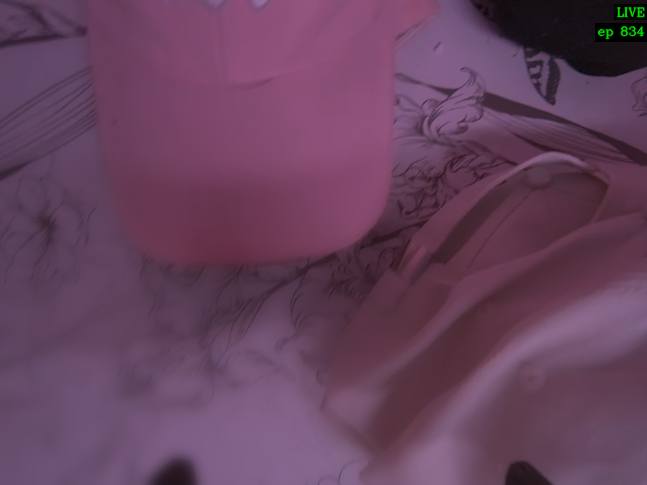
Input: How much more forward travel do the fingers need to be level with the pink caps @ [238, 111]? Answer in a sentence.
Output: I'd say 0.122 m.
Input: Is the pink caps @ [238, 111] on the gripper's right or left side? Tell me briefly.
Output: Left, no doubt.
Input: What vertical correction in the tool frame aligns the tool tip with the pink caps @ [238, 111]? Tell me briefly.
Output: 0.069 m up relative to the gripper axis.
